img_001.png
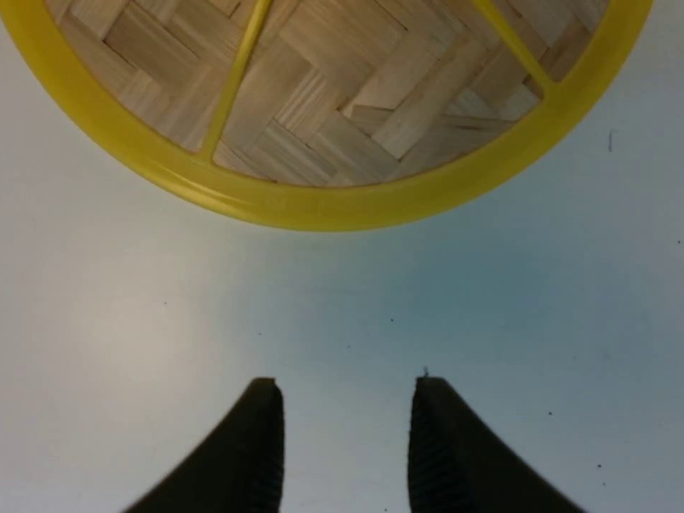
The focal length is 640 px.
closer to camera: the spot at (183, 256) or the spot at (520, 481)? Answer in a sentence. In the depth comparison of the spot at (183, 256) and the spot at (520, 481), the closer one is the spot at (520, 481).
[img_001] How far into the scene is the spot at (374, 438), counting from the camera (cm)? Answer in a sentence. The spot at (374, 438) appears at a camera distance of 23.5 centimeters.
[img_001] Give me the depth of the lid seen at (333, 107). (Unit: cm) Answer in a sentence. The lid seen at (333, 107) sits 20.5 centimeters from the camera.
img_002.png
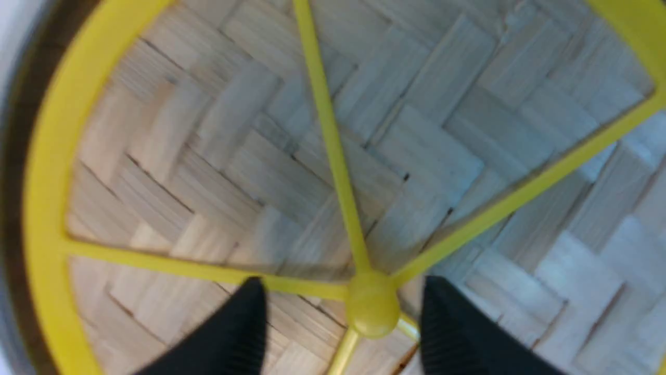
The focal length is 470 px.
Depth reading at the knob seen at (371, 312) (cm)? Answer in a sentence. The z-distance from the camera to the knob seen at (371, 312) is 11.9 centimeters.
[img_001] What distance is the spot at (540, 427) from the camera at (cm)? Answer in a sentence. Measured from the camera, the spot at (540, 427) is 24.0 centimeters away.
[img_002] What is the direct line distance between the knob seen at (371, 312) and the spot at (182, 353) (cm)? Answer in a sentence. As the crow flies, the knob seen at (371, 312) to the spot at (182, 353) is 5.3 centimeters.
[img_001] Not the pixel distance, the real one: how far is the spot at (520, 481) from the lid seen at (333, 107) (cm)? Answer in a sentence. The distance separating the spot at (520, 481) and the lid seen at (333, 107) is roughly 14.7 centimeters.
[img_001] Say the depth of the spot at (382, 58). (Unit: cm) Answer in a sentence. The camera sees the spot at (382, 58) at a depth of 20.2 centimeters.
